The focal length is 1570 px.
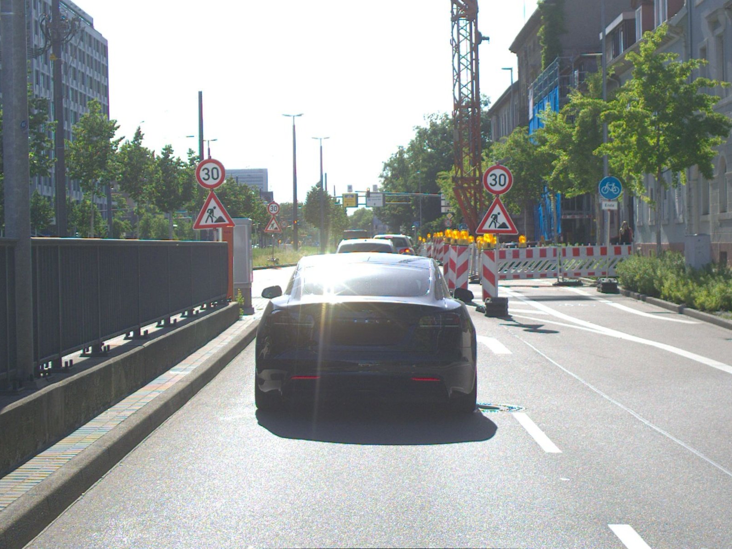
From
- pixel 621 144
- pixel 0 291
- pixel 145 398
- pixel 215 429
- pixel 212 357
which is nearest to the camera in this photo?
pixel 0 291

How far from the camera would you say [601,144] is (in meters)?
49.2

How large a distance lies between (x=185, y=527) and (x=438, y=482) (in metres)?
2.12

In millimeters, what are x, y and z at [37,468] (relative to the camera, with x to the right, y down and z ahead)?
(-1992, 1165, 9524)

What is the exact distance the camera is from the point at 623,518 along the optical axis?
8887 millimetres

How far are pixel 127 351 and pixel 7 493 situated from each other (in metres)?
5.90

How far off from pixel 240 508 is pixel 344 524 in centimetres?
91

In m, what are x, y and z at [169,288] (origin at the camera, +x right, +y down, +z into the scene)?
(-2.18, 0.16, 17.40)

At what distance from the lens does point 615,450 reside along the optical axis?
11.9 m

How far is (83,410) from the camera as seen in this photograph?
36.8 ft

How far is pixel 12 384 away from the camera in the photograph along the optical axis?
990 cm

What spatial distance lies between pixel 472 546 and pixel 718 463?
152 inches

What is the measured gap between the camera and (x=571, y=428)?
13.3 m

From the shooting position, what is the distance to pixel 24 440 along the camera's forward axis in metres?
9.35

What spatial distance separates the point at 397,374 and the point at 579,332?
46.8ft

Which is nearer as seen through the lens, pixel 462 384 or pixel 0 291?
pixel 0 291

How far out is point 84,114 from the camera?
159 feet

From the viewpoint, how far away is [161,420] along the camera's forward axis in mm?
12196

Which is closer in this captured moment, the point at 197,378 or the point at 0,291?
the point at 0,291

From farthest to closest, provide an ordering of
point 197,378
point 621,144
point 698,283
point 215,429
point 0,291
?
point 621,144, point 698,283, point 197,378, point 215,429, point 0,291

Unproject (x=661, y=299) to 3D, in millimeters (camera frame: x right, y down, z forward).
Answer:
(6737, 562, 35706)

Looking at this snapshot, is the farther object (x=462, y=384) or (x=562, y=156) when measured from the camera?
(x=562, y=156)

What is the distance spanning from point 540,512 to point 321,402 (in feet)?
13.9
